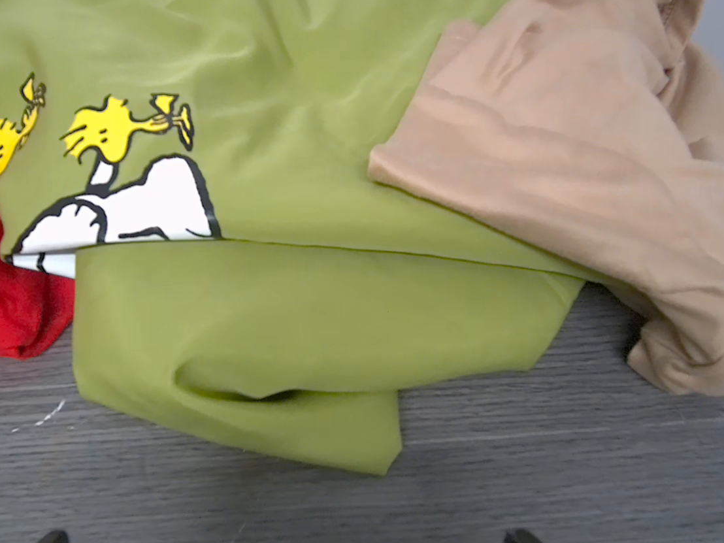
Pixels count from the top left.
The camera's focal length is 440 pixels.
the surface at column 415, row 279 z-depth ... 0.156 m
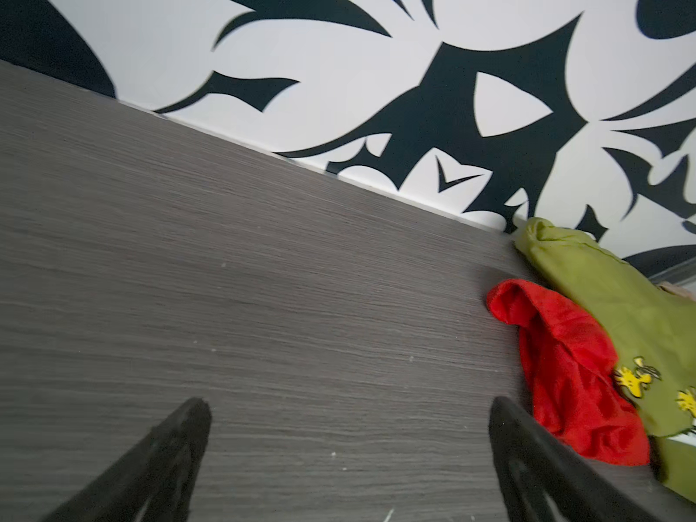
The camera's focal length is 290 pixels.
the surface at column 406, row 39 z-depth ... 0.316 m
